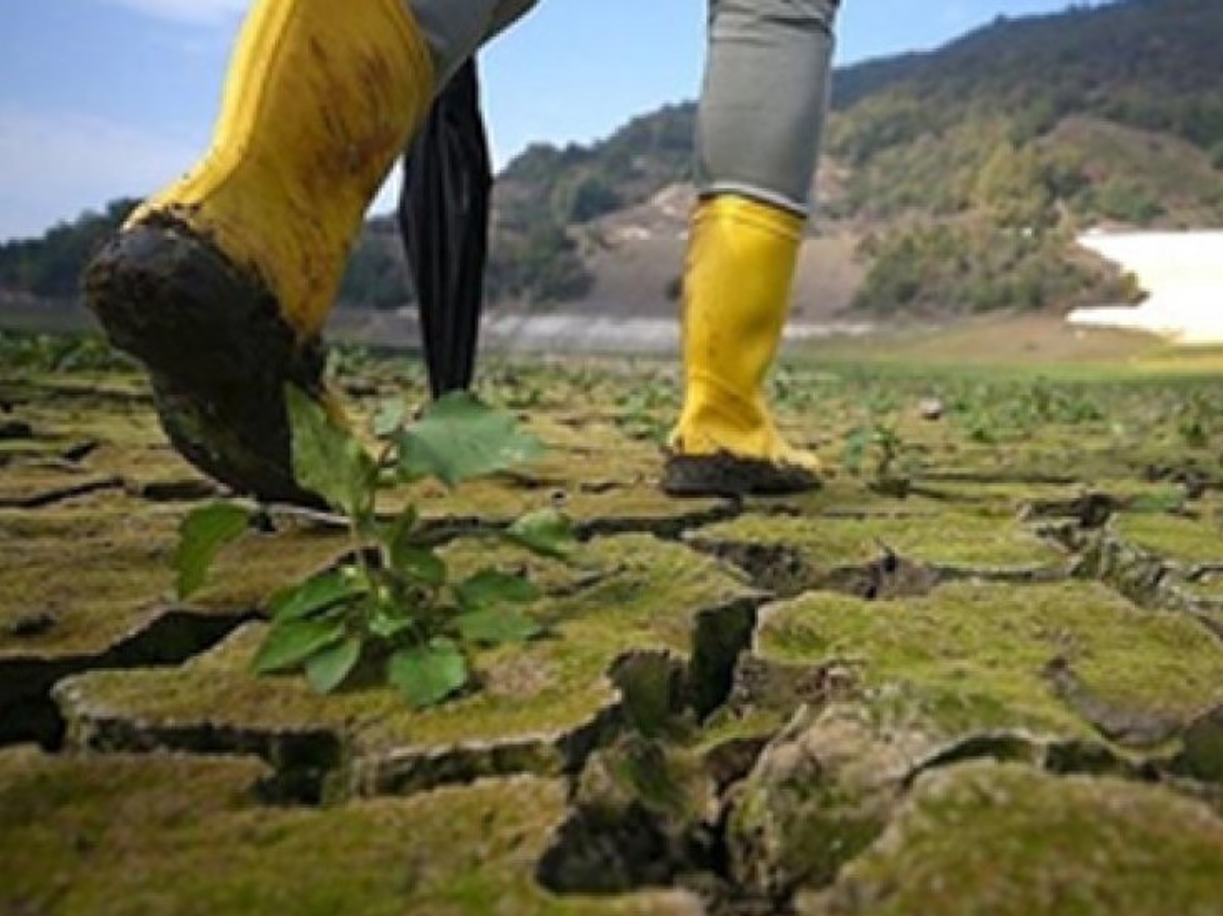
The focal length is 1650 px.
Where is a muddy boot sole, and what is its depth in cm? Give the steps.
Location: (207, 352)
Opposite edges: (127, 229), (310, 507)
Size in the image = sqrt((310 - 127)**2 + (507 - 229)**2) = 333 px
Real size ~ 24.0 cm
Distance = focal length * real size / size in the image = 1650 * 24.0 / 333 = 118.9 cm
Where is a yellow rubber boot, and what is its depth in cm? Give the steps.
Location: (737, 352)
Opposite edges: (727, 495), (740, 197)
Size in the image = sqrt((740 - 727)**2 + (495 - 197)**2) = 298 px
Real size ~ 32.2 cm
Distance = focal length * real size / size in the image = 1650 * 32.2 / 298 = 178.3 cm
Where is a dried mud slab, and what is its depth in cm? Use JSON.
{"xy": [1028, 710], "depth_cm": 96.7}
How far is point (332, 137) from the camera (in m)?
1.32
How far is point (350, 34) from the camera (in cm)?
131.5
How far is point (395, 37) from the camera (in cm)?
134.9
